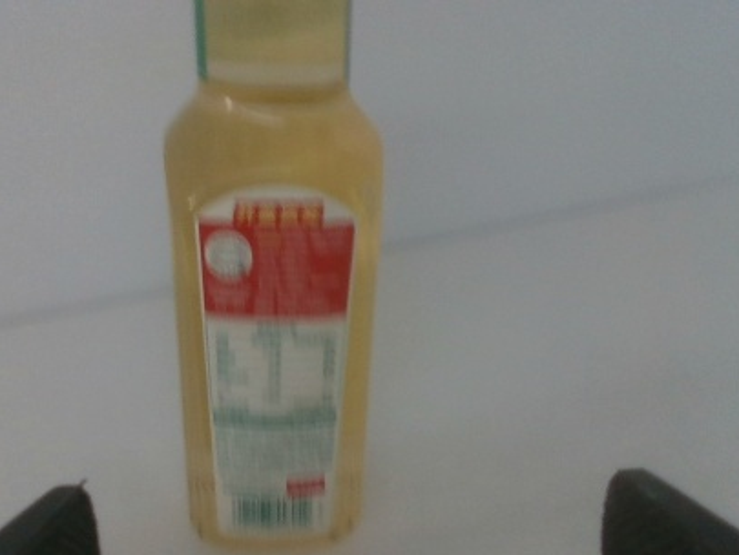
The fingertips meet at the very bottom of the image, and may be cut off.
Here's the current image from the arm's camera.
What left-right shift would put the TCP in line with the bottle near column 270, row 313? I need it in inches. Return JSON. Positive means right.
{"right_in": -0.7}
